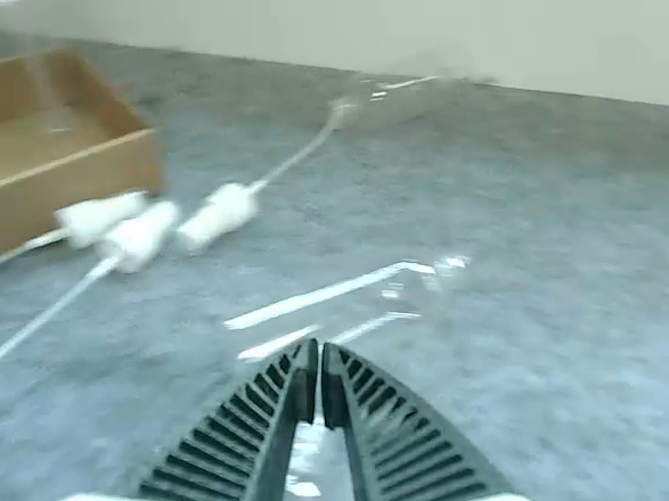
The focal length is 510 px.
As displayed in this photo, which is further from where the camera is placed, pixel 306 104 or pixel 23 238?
pixel 306 104

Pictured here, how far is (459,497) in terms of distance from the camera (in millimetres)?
78

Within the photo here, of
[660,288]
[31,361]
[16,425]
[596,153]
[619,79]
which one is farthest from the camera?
[619,79]

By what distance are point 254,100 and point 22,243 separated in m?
0.19

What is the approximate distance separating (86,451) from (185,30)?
36.1cm

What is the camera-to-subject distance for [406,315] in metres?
0.24

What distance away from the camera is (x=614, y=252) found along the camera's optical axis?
0.27 metres

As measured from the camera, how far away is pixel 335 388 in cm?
10.9

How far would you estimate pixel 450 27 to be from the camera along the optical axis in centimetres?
38.8

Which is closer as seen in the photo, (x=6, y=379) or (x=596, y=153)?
(x=6, y=379)

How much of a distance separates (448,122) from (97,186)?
0.23m

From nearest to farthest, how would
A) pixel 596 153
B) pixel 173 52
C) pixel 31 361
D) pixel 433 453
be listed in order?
pixel 433 453 → pixel 31 361 → pixel 596 153 → pixel 173 52

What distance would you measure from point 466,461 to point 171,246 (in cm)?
22.6

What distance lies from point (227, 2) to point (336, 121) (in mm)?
145

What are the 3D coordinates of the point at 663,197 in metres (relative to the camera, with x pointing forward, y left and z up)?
(0.305, -0.200, 0.032)

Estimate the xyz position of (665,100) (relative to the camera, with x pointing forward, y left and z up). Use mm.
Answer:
(384, -252, 115)

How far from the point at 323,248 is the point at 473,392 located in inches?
4.29

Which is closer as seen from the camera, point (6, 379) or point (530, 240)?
point (6, 379)

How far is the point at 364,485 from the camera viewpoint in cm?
8.4

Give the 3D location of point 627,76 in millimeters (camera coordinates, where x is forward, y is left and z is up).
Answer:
(380, -220, 131)

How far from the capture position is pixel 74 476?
0.19 meters

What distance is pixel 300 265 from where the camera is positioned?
0.877 ft

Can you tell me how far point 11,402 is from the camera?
0.21 metres
